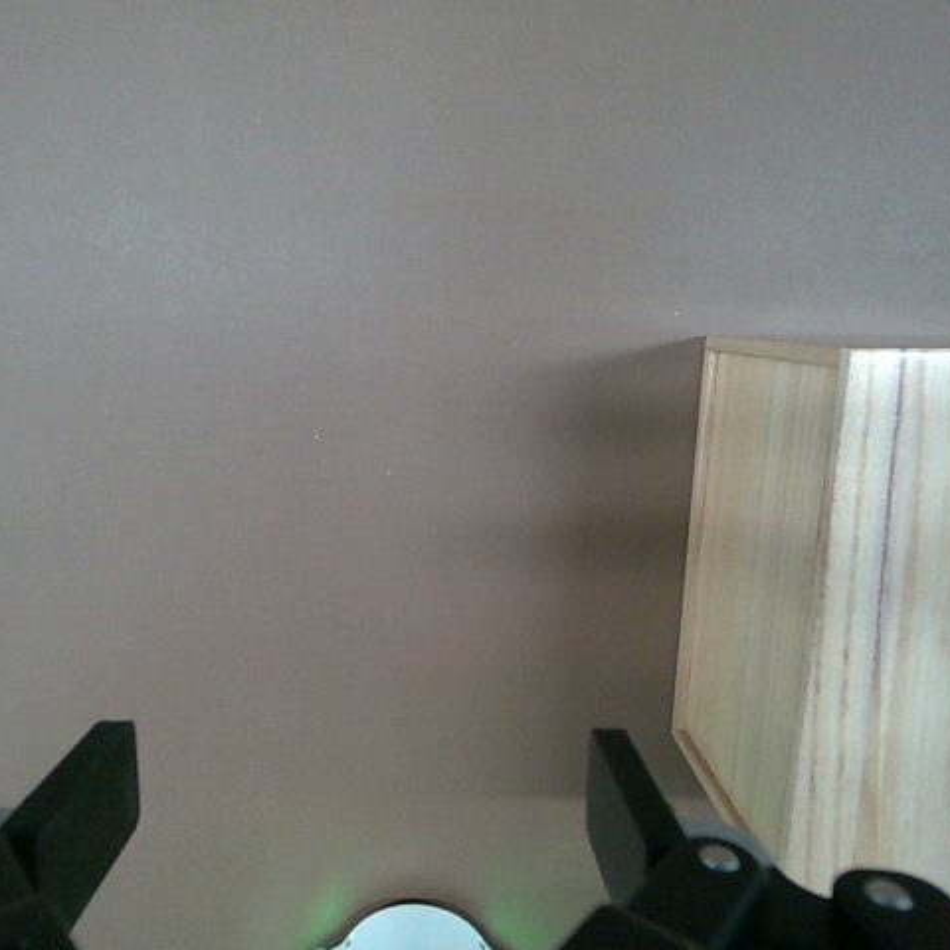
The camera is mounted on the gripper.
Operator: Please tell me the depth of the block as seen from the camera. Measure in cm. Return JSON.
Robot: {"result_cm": 44}
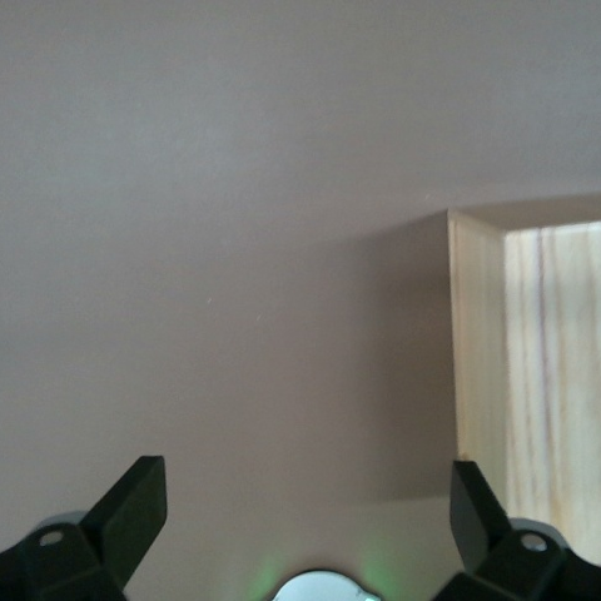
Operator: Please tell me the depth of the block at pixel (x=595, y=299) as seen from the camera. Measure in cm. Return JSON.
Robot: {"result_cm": 40}
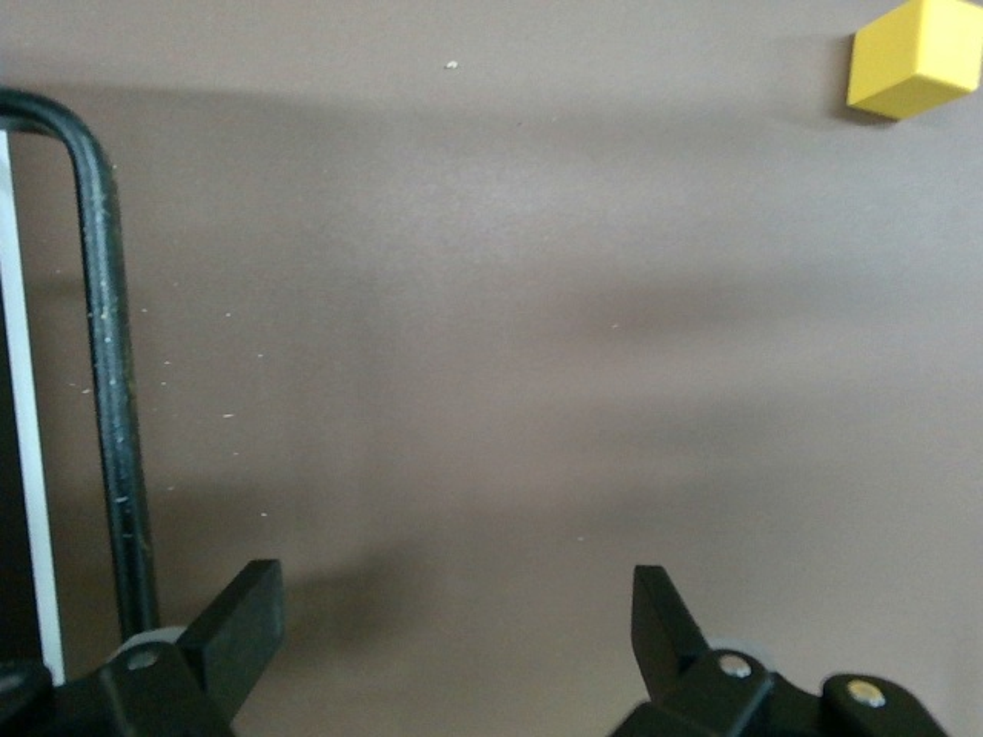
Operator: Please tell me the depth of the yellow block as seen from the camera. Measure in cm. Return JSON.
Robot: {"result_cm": 35}
